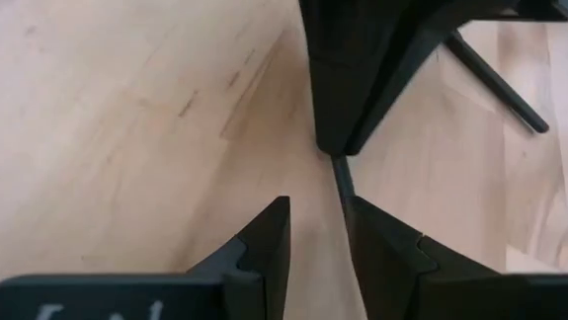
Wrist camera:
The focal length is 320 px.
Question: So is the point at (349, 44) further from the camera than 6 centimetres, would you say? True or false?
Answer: True

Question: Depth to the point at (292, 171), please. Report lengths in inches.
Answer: Maybe 5.1 inches.

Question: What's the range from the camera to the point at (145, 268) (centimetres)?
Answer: Approximately 10.0 centimetres.

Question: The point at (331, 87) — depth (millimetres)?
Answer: It's roughly 116 millimetres from the lens.

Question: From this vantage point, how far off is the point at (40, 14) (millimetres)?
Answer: Somewhere near 117 millimetres.

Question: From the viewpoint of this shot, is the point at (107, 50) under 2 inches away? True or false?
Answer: False

